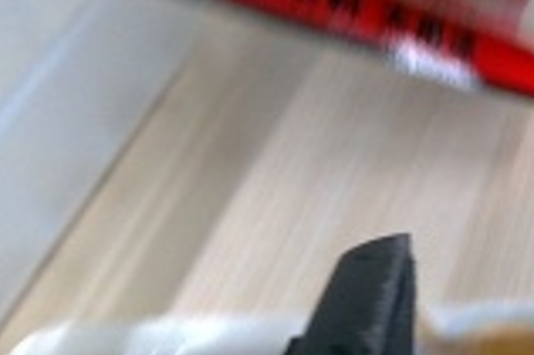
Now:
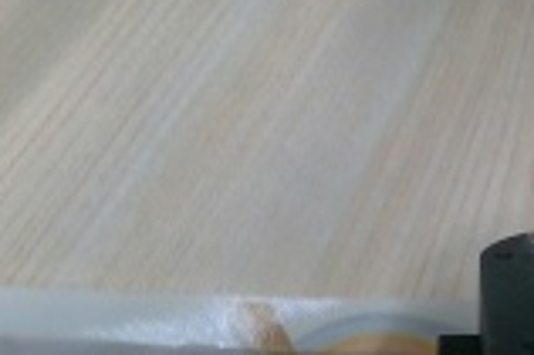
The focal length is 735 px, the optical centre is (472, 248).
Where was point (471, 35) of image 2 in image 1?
[529, 120]
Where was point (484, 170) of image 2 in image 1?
out of view
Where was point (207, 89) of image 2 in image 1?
[357, 172]
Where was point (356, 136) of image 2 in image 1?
[460, 197]
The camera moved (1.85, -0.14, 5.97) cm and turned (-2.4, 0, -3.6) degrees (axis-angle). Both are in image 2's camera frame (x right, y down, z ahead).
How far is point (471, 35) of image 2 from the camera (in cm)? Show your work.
Match in image 1: (529, 120)
Lens distortion: small
With the camera's turn undone = (529, 120) rotated by (2.4, 0, 3.6) degrees = (538, 92)
Shift in x = 538 − 471 = 67 px
Pixels from centre = 538 − 472 = 66 px
Depth = (focal length × move right − pixels from centre × move ahead) ÷ shift = (735 × 1.85 − 66 × 5.97) ÷ 67 = (1359.75 − 394.02) ÷ 67 = 965.73 ÷ 67 = 14.4 cm
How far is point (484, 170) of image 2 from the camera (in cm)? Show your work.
Match in image 1: out of view, so can't triangulate
Depth by eye ≈ 13.0 cm
